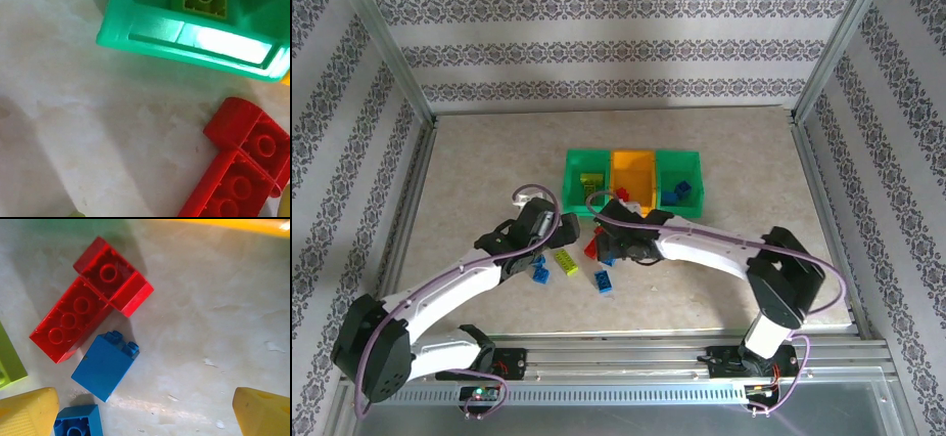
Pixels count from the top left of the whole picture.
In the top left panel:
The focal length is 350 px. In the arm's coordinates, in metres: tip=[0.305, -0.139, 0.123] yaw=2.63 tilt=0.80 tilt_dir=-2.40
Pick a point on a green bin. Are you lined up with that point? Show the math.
Green bin: pixel (196, 46)
Going straight down, the gripper lands at: (41, 189)
Offset right in the picture ≈ 0.080 m
Offset up in the picture ≈ 0.080 m
Picture right, in the arm's axes = (cos(yaw), sin(yaw)) = (cos(2.63), sin(2.63)) = (-0.872, 0.490)
Picture up, in the arm's axes = (-sin(yaw), cos(yaw)) = (-0.490, -0.872)
Move = offset right * picture right + offset up * picture up = 0.080 * (-0.872, 0.490) + 0.080 * (-0.490, -0.872) = (-0.109, -0.031) m
Goal = tip + move = (0.305, -0.139) + (-0.109, -0.031) = (0.196, -0.170) m
Length of the move = sqrt((-0.109)^2 + (-0.031)^2) = 0.113 m
Lined up (within 0.02 m)? 0.113 >= 0.02, so no
